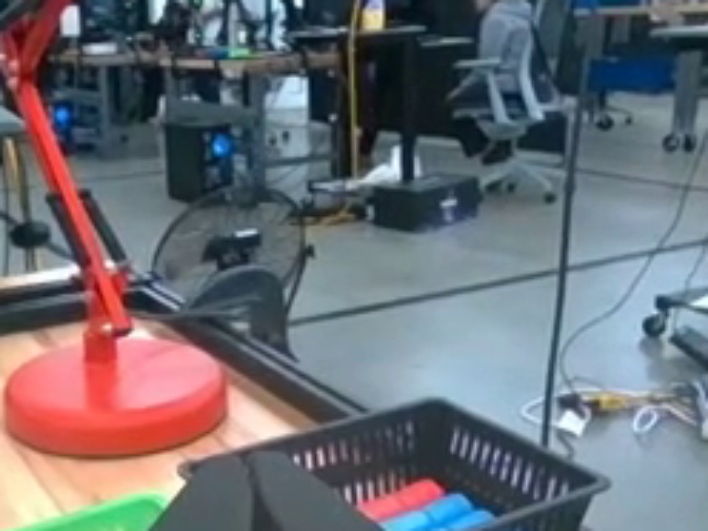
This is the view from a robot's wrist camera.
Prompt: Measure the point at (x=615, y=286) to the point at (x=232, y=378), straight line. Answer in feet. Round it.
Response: 10 feet

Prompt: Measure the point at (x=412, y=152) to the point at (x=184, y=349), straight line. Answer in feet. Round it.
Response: 14 feet

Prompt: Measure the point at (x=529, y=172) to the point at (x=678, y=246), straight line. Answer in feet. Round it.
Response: 4 feet

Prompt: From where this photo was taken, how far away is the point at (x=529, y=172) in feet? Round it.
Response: 17 feet

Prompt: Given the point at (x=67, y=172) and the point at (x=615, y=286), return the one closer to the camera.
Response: the point at (x=67, y=172)

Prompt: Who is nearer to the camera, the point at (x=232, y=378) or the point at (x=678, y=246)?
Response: the point at (x=232, y=378)

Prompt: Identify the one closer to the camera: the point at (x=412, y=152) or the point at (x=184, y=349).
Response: the point at (x=184, y=349)

